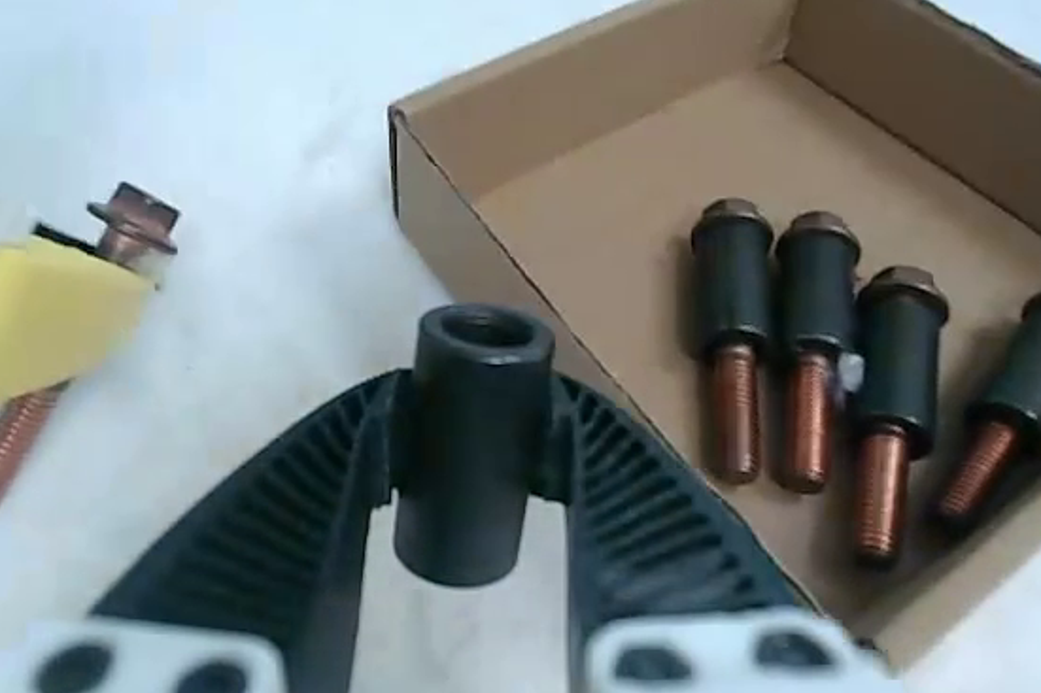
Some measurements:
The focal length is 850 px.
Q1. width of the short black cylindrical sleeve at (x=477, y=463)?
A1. Around 21 millimeters across.

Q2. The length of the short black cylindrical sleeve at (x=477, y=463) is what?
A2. Somewhere around 40 millimeters.

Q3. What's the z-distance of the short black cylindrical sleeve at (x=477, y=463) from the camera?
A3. Estimated at 116 millimeters.

